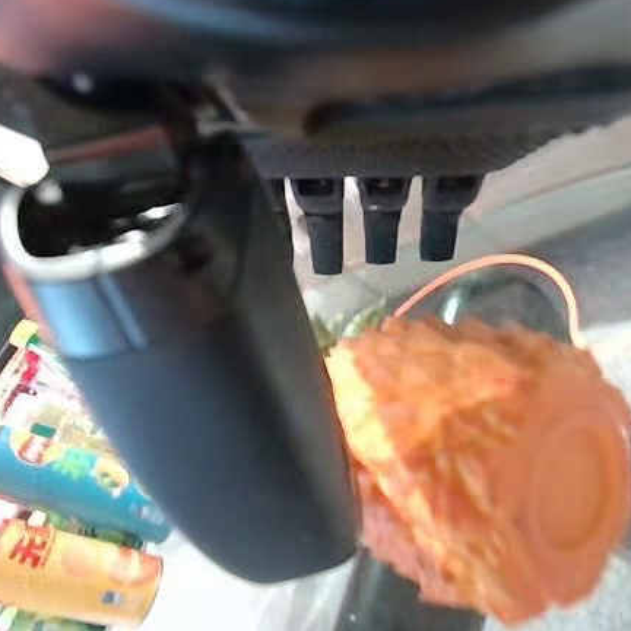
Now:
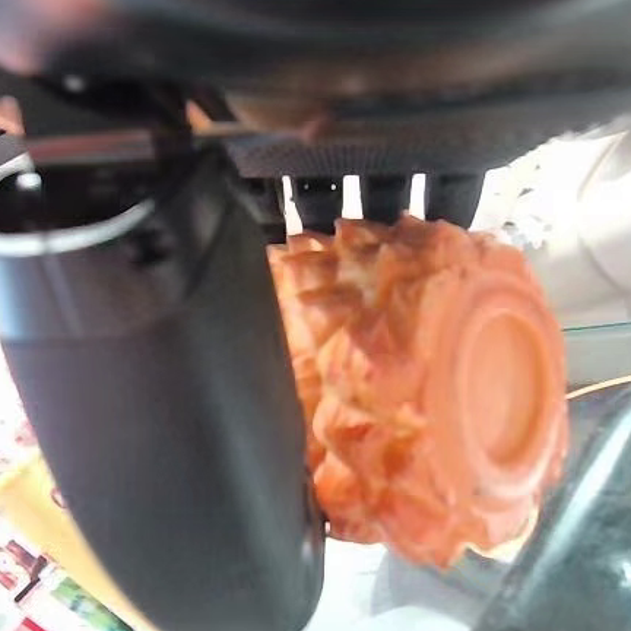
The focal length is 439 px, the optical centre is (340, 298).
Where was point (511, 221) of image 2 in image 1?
hidden
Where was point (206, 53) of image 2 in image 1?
on the gripper
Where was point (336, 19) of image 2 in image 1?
on the gripper
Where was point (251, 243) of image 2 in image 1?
on the gripper
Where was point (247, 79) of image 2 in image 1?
on the gripper
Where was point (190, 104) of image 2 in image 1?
on the gripper
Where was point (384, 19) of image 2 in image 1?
on the gripper
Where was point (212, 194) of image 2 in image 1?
on the gripper
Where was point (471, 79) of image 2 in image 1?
on the gripper
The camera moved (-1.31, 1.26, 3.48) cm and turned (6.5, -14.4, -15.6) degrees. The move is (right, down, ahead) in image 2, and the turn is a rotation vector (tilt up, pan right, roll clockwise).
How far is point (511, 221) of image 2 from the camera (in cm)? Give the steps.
Match in image 1: hidden, so can't triangulate
Depth by eye ≈ 50.0 cm
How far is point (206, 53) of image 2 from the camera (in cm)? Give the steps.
Match in image 1: it moves with the camera, so can't triangulate
Depth by eye ≈ 4.4 cm
